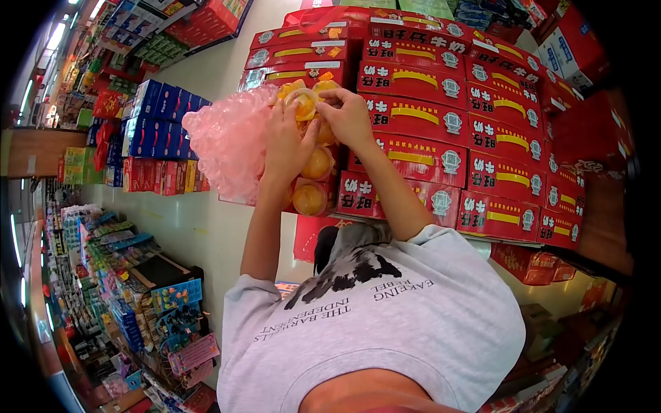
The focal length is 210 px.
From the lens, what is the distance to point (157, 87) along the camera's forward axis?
3.327 ft

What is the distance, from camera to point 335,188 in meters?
0.46

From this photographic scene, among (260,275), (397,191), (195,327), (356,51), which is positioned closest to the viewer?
(397,191)

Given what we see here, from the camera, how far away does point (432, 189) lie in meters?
0.41

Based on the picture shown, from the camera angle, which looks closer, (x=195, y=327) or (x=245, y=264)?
(x=245, y=264)

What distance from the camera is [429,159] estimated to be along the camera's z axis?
0.40m

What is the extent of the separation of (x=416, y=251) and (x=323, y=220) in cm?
127.1

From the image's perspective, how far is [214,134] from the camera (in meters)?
0.31

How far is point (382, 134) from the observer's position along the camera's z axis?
426mm

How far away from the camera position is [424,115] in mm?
398

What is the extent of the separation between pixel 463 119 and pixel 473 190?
0.538 feet

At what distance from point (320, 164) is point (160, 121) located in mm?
1481

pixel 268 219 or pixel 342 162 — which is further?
pixel 342 162

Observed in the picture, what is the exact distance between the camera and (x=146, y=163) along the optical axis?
129.2 cm

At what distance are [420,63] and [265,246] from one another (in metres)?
0.54

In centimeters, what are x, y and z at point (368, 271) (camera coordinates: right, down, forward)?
(8.3, 11.1, 33.3)

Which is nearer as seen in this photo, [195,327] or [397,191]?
[397,191]

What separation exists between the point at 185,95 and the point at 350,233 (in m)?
1.64

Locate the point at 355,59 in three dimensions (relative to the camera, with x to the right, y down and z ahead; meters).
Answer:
(0.094, -0.361, 0.429)

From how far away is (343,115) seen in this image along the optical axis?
1.017ft

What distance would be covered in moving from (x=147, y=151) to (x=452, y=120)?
1.66 metres

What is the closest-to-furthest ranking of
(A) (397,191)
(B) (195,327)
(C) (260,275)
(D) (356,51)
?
1. (A) (397,191)
2. (C) (260,275)
3. (D) (356,51)
4. (B) (195,327)

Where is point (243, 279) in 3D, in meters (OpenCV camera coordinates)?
(-0.137, 0.135, 0.354)
